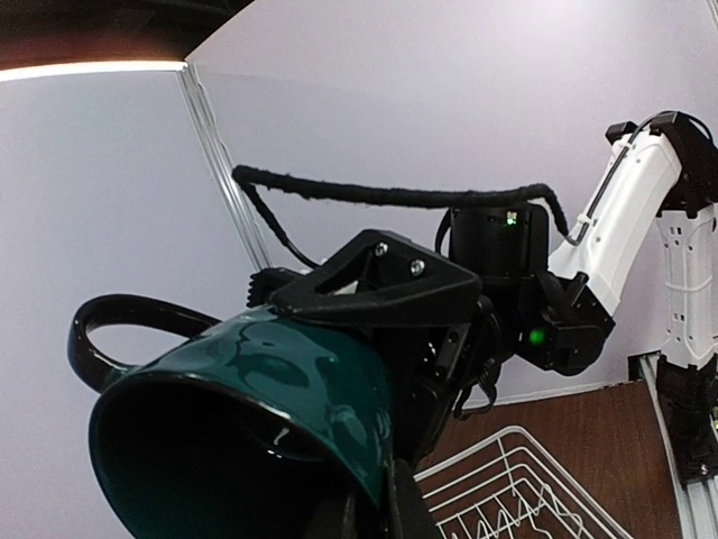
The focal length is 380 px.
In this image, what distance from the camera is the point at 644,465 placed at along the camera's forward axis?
1.285 ft

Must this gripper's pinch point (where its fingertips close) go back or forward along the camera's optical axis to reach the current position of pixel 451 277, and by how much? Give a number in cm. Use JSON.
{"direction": "forward", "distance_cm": 5.3}

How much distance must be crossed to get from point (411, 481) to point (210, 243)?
2.543 ft

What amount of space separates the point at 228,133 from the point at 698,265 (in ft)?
2.942

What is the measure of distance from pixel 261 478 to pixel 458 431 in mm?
607

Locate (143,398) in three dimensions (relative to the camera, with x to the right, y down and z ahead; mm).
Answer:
(-73, 38, 104)

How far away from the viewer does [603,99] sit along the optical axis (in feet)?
1.537

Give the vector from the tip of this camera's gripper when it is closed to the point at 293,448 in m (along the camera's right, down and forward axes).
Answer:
(-0.034, 0.019, 0.058)

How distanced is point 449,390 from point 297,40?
0.721 m

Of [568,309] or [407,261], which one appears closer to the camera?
[407,261]

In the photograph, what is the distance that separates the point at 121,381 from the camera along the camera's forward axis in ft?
0.232

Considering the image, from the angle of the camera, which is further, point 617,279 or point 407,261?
point 617,279

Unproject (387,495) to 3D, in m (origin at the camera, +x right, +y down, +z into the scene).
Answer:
(0.004, 0.047, 0.074)

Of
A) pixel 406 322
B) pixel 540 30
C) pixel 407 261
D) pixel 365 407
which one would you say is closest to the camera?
pixel 365 407

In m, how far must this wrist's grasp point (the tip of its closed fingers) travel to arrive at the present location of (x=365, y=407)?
0.020

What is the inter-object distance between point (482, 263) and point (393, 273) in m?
0.094

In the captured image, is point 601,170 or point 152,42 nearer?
point 601,170

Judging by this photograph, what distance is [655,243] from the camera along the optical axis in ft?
1.683

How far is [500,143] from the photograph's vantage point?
570mm

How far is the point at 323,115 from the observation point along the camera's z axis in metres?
0.680

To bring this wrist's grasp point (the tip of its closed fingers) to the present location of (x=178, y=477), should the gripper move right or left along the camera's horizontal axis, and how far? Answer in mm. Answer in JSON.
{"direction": "left", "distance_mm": 67}

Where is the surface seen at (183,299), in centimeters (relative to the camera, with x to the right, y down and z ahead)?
(-35.9, 3.4, 67.2)

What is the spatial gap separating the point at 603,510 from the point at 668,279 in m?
0.306

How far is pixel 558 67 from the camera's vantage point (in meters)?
0.481

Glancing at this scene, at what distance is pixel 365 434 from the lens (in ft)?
0.283

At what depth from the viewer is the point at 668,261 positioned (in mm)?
341

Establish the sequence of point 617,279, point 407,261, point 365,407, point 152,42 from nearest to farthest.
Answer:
1. point 365,407
2. point 407,261
3. point 617,279
4. point 152,42
